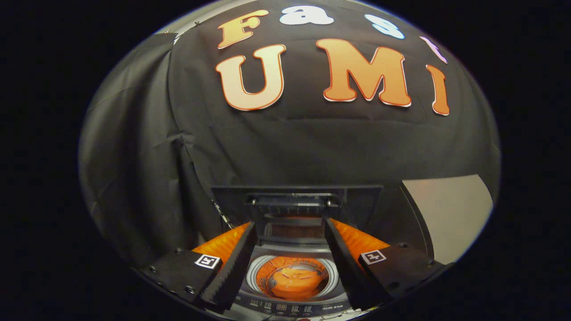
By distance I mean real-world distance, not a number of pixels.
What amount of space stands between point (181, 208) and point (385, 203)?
1.09 meters

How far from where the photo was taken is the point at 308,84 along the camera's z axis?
440 mm

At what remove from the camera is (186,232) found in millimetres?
558

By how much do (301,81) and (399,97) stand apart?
1.278 feet

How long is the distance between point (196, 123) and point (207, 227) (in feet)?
2.37

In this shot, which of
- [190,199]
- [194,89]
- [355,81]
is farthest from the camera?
[190,199]

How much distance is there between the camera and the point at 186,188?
1.988ft

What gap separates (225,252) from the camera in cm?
7.9

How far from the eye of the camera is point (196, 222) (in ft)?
2.18

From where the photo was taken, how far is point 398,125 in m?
0.43

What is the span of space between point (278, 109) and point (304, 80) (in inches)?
6.69

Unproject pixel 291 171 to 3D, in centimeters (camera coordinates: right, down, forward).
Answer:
(1.0, 4.7, 64.6)

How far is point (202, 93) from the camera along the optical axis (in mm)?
516

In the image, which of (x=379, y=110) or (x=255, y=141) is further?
(x=255, y=141)

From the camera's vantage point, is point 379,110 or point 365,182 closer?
point 379,110

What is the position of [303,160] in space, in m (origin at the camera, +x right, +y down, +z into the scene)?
(0.057, -0.010, 0.607)

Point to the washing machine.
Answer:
(292, 307)

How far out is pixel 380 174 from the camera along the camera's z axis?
553 mm
